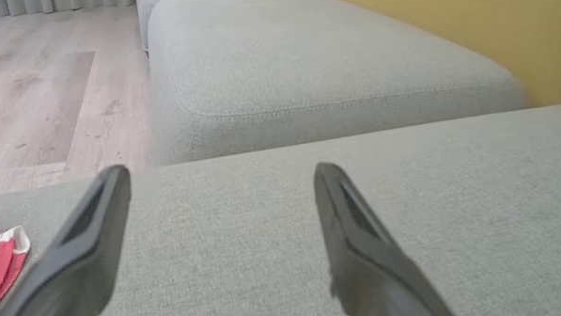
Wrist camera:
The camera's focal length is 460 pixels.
In three-dimensional space, how far apart are point <267, 123> and point <472, 142>? -> 269 millimeters
distance camera point <7, 39> -> 2445 millimeters
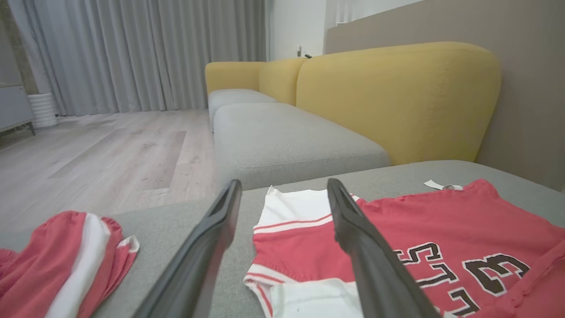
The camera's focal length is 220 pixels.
In three-dimensional space, how far apart are point <89, 114> and point <74, 96>? -> 280 millimeters
distance camera point <74, 96> -> 2774 millimeters
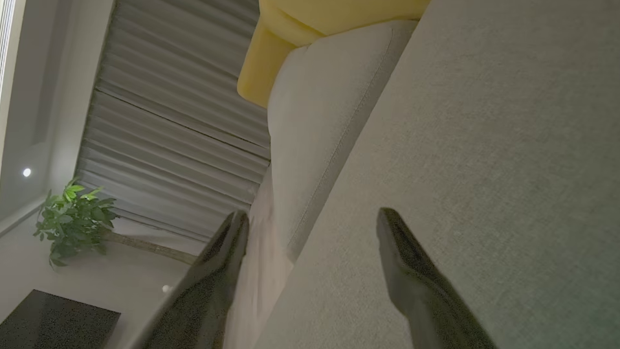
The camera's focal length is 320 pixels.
In three-dimensional space, how far apart are point <162, 52> and point <598, 115>? -> 3832 millimeters
distance camera point <377, 198> -> 287 millimeters
